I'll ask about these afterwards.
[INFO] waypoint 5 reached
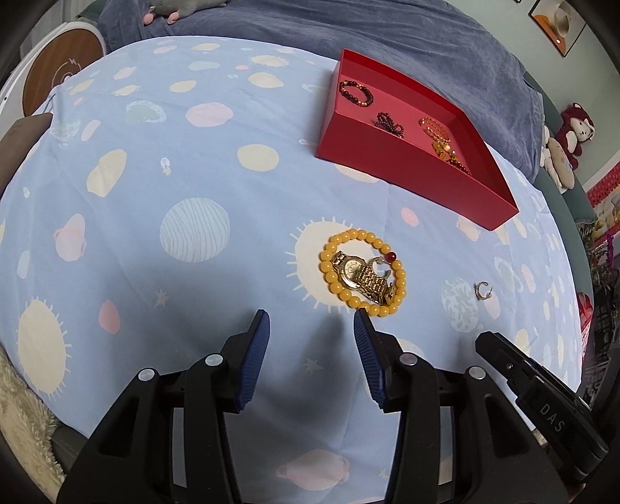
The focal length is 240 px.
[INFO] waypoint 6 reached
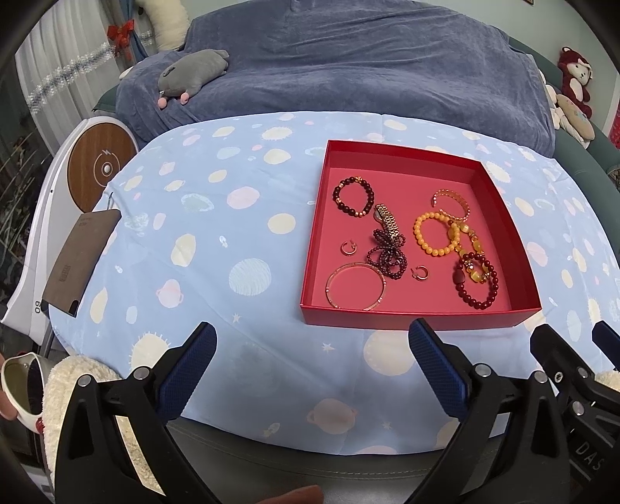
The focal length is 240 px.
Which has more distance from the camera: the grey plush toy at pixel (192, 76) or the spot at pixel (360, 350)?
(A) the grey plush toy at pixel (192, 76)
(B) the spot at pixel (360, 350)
(A)
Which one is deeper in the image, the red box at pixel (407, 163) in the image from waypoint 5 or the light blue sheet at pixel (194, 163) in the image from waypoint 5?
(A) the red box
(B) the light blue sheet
(A)
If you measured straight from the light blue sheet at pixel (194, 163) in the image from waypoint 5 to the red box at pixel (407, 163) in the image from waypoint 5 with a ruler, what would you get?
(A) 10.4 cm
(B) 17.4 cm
(B)
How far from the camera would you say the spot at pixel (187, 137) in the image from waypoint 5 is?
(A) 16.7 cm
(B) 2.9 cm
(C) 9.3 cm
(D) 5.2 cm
(A)
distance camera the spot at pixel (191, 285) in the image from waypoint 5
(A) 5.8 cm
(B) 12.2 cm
(B)
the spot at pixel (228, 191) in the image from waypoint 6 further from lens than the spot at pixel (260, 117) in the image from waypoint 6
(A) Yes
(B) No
(B)
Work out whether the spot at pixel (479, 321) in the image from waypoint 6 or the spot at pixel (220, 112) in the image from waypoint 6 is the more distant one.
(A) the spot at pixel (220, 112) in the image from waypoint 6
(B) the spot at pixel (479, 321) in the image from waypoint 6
(A)
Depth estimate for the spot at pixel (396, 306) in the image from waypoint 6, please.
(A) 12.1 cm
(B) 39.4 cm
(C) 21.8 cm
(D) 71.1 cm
(C)
